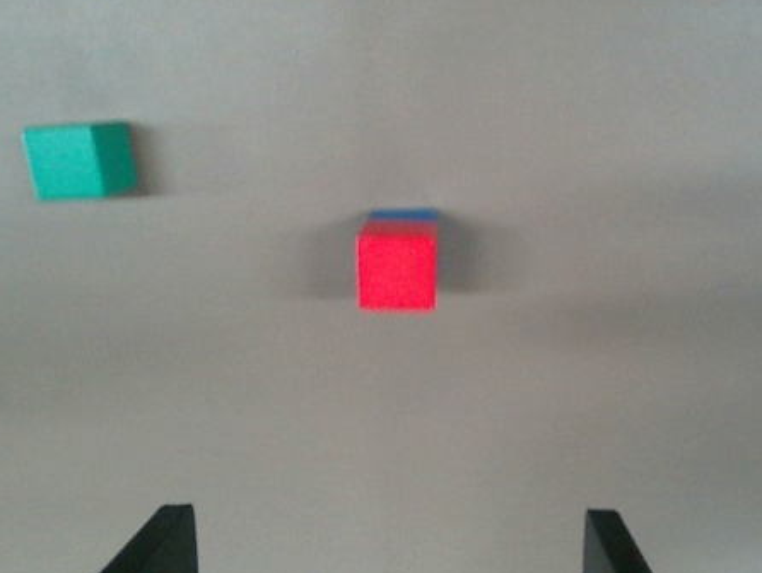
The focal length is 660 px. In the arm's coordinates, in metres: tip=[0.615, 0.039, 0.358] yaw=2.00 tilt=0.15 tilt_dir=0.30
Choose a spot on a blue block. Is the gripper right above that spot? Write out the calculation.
Blue block: pixel (82, 161)
Going straight down, the gripper lands at: (427, 271)
Error right in the picture ≈ -0.234 m
Error up in the picture ≈ 0.068 m
Picture right, in the arm's axes = (cos(yaw), sin(yaw)) = (cos(2.00), sin(2.00)) = (-0.416, 0.909)
Picture up, in the arm's axes = (-sin(yaw), cos(yaw)) = (-0.909, -0.416)
Move = error right × picture right + error up × picture up = -0.234 × (-0.416, 0.909) + 0.068 × (-0.909, -0.416) = (0.036, -0.241) m
New position = tip + move = (0.615, 0.039) + (0.036, -0.241) = (0.651, -0.202) m
Distance to move = √(0.036² + (-0.241)²) = 0.244 m
Lined up (within 0.02 m)? 0.244 ≥ 0.02, so no
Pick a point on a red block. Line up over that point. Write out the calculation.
Red block: pixel (397, 248)
Going straight down, the gripper lands at: (427, 271)
Error right in the picture ≈ -0.018 m
Error up in the picture ≈ 0.015 m
Picture right, in the arm's axes = (cos(yaw), sin(yaw)) = (cos(2.00), sin(2.00)) = (-0.416, 0.909)
Picture up, in the arm's axes = (-sin(yaw), cos(yaw)) = (-0.909, -0.416)
Move = error right × picture right + error up × picture up = -0.018 × (-0.416, 0.909) + 0.015 × (-0.909, -0.416) = (-0.006, -0.023) m
New position = tip + move = (0.615, 0.039) + (-0.006, -0.023) = (0.609, 0.016) m
Distance to move = √((-0.006)² + (-0.023)²) = 0.024 m
Lined up before moving (within 0.02 m)? 0.024 ≥ 0.02, so no
